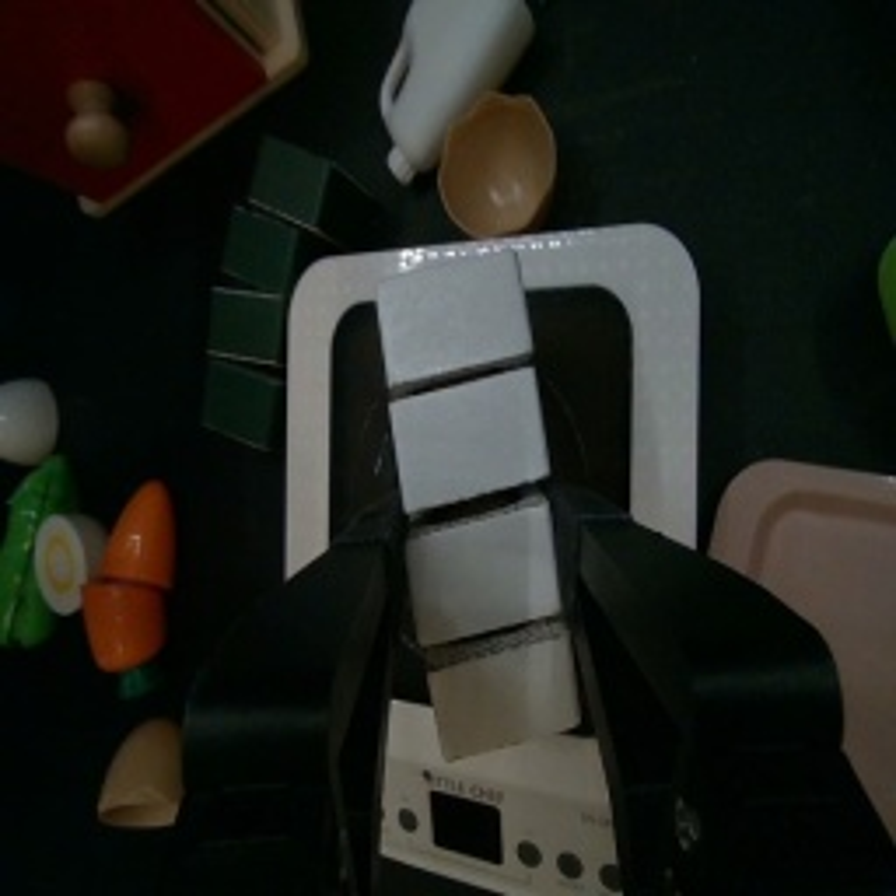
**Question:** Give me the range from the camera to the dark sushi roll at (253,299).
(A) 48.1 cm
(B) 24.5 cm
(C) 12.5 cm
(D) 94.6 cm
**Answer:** B

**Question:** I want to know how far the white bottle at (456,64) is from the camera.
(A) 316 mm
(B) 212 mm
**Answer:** B

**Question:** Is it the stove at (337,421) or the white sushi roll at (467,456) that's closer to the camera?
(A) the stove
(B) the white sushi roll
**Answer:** B

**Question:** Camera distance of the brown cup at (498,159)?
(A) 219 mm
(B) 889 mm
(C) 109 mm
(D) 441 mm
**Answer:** A

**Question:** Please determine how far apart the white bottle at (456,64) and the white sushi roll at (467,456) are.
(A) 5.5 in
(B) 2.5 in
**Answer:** A

